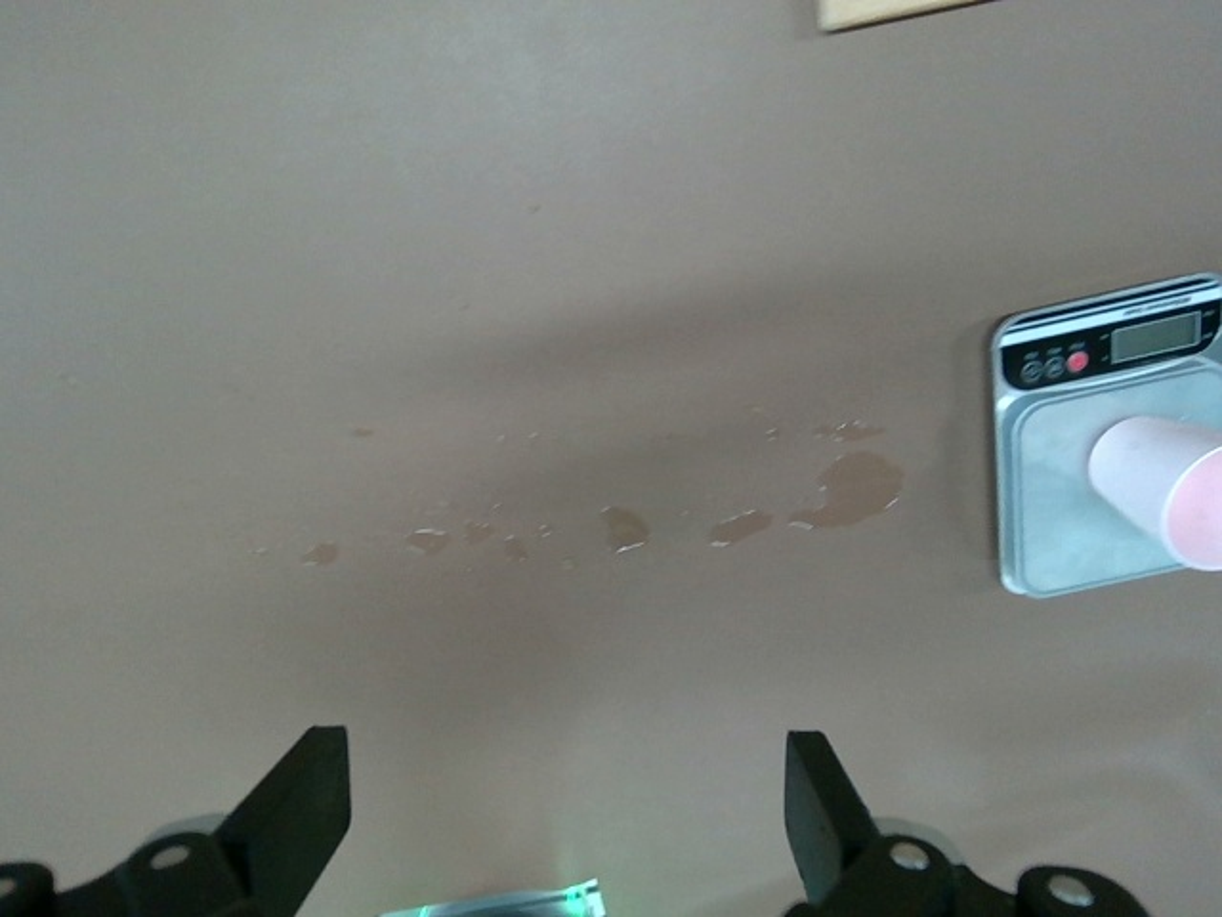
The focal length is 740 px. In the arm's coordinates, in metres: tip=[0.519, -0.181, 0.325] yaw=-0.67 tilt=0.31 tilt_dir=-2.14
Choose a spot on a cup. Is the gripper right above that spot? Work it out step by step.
Cup: pixel (1156, 467)
Spot straight below the gripper: (580, 361)
Gap right in the picture ≈ 0.321 m
Gap up in the picture ≈ -0.046 m
Picture right, in the arm's axes = (cos(yaw), sin(yaw)) = (cos(-0.67), sin(-0.67)) = (0.784, -0.621)
Picture up, in the arm's axes = (-sin(yaw), cos(yaw)) = (0.621, 0.784)
Move = gap right × picture right + gap up × picture up = 0.321 × (0.784, -0.621) + (-0.046) × (0.621, 0.784) = (0.223, -0.235) m
New position = tip + move = (0.519, -0.181) + (0.223, -0.235) = (0.742, -0.416) m
Length of the move = √(0.223² + (-0.235)²) = 0.324 m
Lined up (within 0.02 m)? 0.324 ≥ 0.02, so no
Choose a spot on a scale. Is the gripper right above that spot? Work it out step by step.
Scale: pixel (1083, 363)
Spot straight below the gripper: (580, 361)
Gap right in the picture ≈ 0.319 m
Gap up in the picture ≈ -0.006 m
Picture right, in the arm's axes = (cos(yaw), sin(yaw)) = (cos(-0.67), sin(-0.67)) = (0.784, -0.621)
Picture up, in the arm's axes = (-sin(yaw), cos(yaw)) = (0.621, 0.784)
Move = gap right × picture right + gap up × picture up = 0.319 × (0.784, -0.621) + (-0.006) × (0.621, 0.784) = (0.246, -0.203) m
New position = tip + move = (0.519, -0.181) + (0.246, -0.203) = (0.765, -0.384) m
Length of the move = √(0.246² + (-0.203)²) = 0.319 m
Lined up (within 0.02 m)? 0.319 ≥ 0.02, so no
